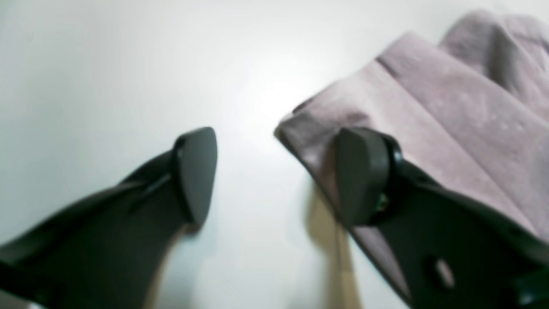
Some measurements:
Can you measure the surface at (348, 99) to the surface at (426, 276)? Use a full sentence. The estimated distance from the surface at (426, 276) to the surface at (348, 99) is 8.9 centimeters.
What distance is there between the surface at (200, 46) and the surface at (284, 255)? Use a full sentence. The surface at (284, 255) lies at a distance from the surface at (200, 46) of about 12.3 centimeters.
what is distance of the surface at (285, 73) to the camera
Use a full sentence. The surface at (285, 73) has a depth from the camera of 13.6 centimeters.
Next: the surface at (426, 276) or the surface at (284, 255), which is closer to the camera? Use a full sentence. Measured from the camera, the closer of the surface at (426, 276) and the surface at (284, 255) is the surface at (426, 276).
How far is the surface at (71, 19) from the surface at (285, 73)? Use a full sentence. Measured point to point, the surface at (71, 19) and the surface at (285, 73) are 12.0 centimeters apart.
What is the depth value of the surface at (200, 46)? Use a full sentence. The surface at (200, 46) appears at a camera distance of 13.2 centimeters.
